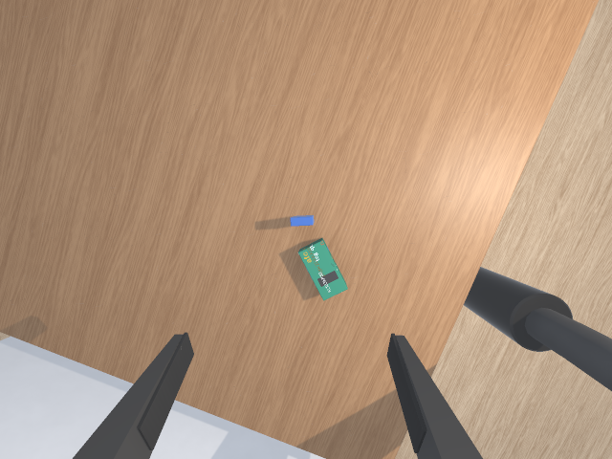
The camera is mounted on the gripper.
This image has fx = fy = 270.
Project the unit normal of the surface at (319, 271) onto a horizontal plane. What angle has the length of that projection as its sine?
0°.
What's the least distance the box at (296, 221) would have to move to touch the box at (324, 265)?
2.7 cm.
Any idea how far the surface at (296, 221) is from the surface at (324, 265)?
8.0 cm.
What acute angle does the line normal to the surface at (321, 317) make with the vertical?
0°.
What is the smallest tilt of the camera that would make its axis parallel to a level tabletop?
84°.
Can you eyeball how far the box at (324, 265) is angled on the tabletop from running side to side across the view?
62°.
